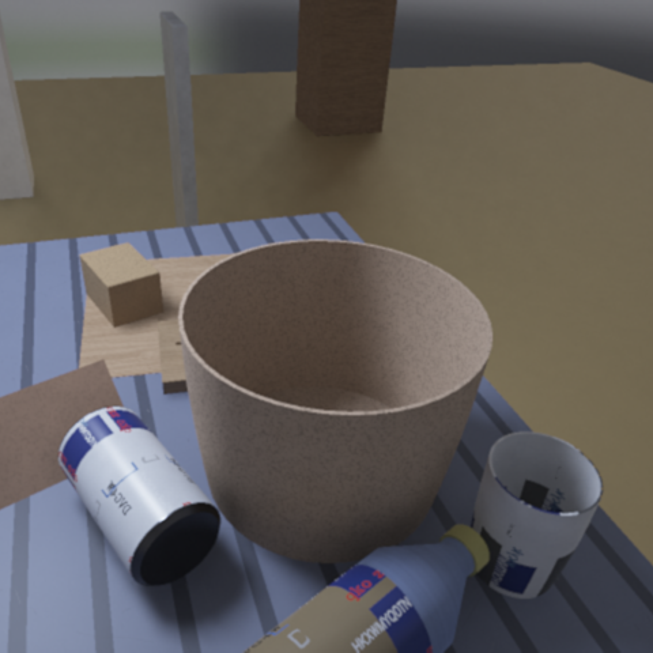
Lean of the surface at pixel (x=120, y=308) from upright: 0°
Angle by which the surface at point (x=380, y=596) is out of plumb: 90°
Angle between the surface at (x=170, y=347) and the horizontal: 1°
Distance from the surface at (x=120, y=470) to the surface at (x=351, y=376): 236 millimetres
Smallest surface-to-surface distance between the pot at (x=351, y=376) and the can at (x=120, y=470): 12 millimetres
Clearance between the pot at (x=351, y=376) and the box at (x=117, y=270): 172 millimetres
